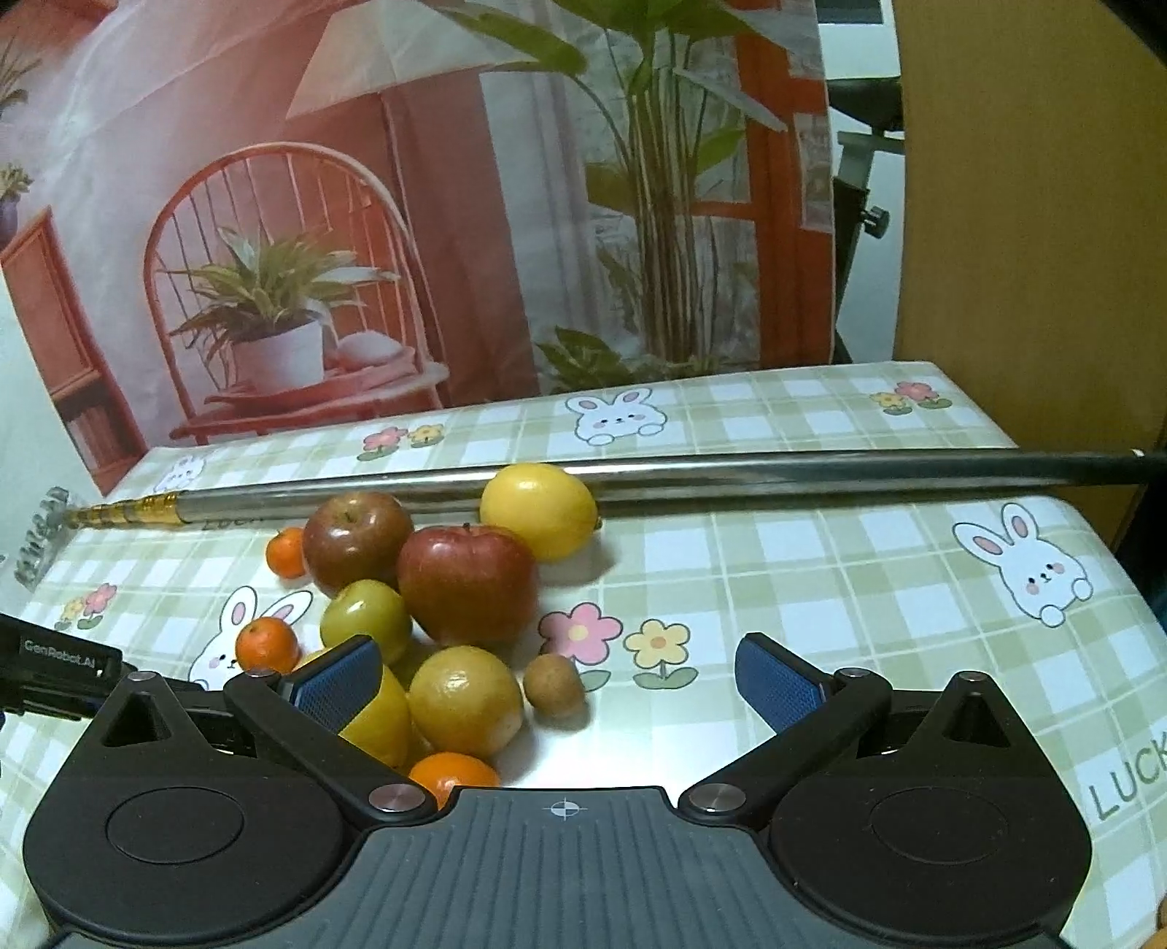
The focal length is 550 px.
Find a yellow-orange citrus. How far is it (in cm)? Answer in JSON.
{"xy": [465, 701], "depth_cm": 19.8}
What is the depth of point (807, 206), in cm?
52.1
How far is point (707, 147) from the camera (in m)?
0.488
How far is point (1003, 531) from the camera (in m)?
0.257
